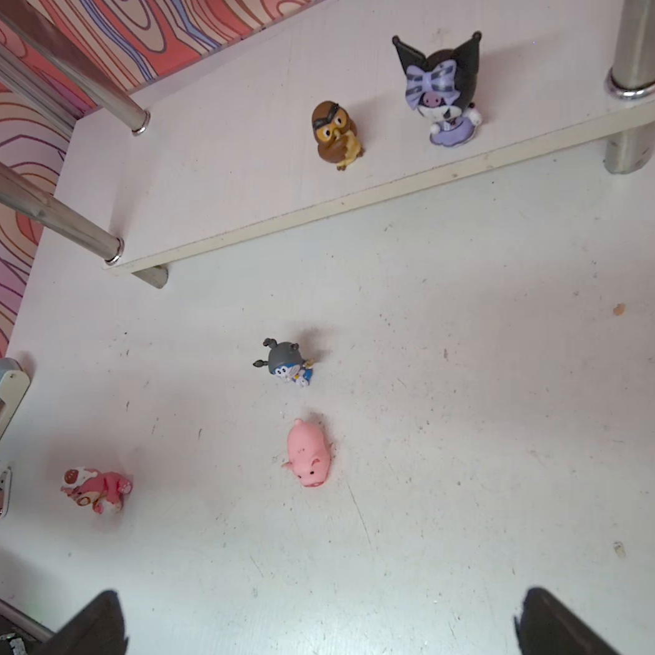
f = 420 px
How far ahead of the fingertips, in the direction they point, is the grey figurine at (287,365)?
a) 429mm
b) 253mm
b
Check: the pink pig at (308,464) lies to the left of the end effector?
a) No
b) Yes
b
Horizontal alignment with the grey figurine at (287,365) requires moving which way, left or right?
a) left
b) right
a
Side of the brown figurine at (341,149) with respect to the end effector: left or right?
a) left
b) right
b
how about the brown figurine at (341,149), up or down from the gripper's centerline in the gripper cam?
a) down
b) up
b
